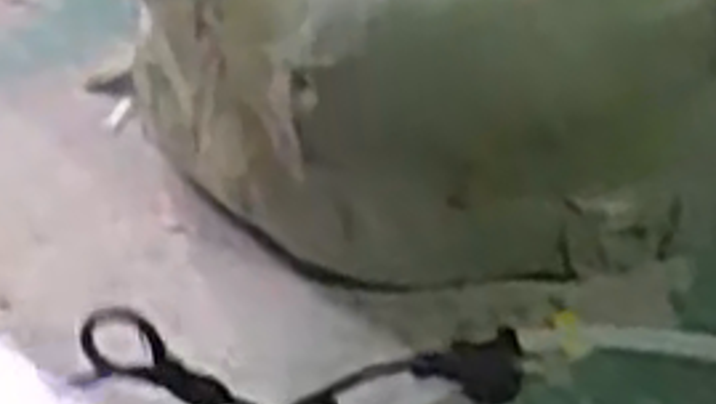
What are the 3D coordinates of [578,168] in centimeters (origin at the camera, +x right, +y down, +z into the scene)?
(9.6, -1.5, 73.9)

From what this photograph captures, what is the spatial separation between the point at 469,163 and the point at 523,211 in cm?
4.0

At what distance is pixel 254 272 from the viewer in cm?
80.5

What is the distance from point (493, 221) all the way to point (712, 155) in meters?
0.10

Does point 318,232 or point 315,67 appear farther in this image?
point 318,232

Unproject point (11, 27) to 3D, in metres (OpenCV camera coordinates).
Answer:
(-0.192, -0.097, 0.925)

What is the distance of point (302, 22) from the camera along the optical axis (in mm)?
678

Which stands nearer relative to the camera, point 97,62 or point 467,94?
point 467,94

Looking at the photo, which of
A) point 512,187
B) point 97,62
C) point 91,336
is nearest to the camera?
point 91,336

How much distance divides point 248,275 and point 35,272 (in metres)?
0.10

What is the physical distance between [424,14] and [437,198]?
99mm

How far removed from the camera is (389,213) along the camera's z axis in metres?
0.75

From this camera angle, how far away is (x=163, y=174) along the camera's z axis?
33.52 inches

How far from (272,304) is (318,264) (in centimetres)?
3.6

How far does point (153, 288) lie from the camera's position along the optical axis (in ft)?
2.55

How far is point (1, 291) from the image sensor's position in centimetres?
77.6

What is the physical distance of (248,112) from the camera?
2.384 feet

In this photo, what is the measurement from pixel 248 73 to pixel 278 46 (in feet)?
0.09

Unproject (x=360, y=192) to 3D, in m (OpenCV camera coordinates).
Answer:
(0.001, -0.004, 0.737)

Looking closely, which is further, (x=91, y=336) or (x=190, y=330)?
(x=190, y=330)

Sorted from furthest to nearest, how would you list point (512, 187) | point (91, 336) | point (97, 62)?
point (97, 62)
point (512, 187)
point (91, 336)

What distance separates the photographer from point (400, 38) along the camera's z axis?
2.226ft

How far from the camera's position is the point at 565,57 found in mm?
705
